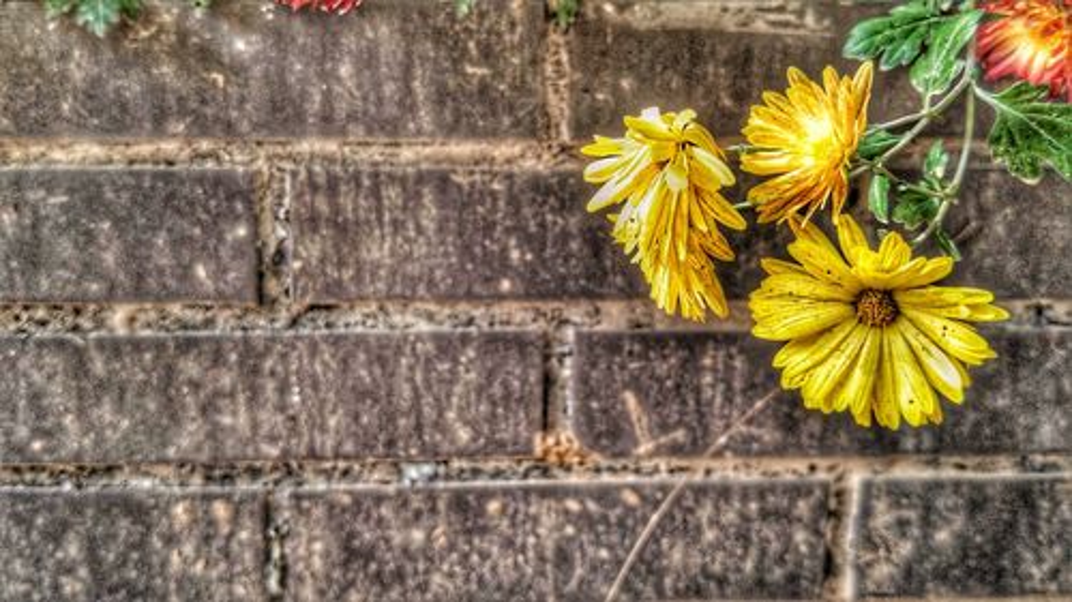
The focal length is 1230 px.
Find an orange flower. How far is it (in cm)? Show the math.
Position in the image: (807, 142)
Endpoints: (766, 221), (865, 63)
Span in pixels = sqrt((865 - 766)^2 + (221 - 63)^2) = 186 px
Physical span ≈ 5.6 cm
Distance from the camera = focal length * physical span / span in pixels = 1230 * 5.6 / 186 = 37.0 cm
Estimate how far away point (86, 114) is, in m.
0.405
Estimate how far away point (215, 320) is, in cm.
41.4
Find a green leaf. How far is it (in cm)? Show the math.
Position in the image: (944, 52)
Endpoints: (920, 91), (968, 11)
Span in pixels = sqrt((968 - 920)^2 + (91 - 11)^2) = 93 px
Physical span ≈ 2.9 cm
Distance from the camera = focal length * physical span / span in pixels = 1230 * 2.9 / 93 = 38.4 cm
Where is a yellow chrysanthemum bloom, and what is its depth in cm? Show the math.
Position in the image: (871, 326)
Endpoints: (764, 283), (976, 365)
Span in pixels = sqrt((976 - 764)^2 + (365 - 283)^2) = 227 px
Physical span ≈ 7.1 cm
Distance from the camera = focal length * physical span / span in pixels = 1230 * 7.1 / 227 = 38.5 cm
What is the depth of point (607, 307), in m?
0.419
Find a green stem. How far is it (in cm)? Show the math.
Position in the image: (957, 174)
Endpoints: (918, 245), (970, 65)
Span in pixels = sqrt((970 - 918)^2 + (245 - 65)^2) = 187 px
Physical span ≈ 6.0 cm
Distance from the camera = focal length * physical span / span in pixels = 1230 * 6.0 / 187 = 39.5 cm
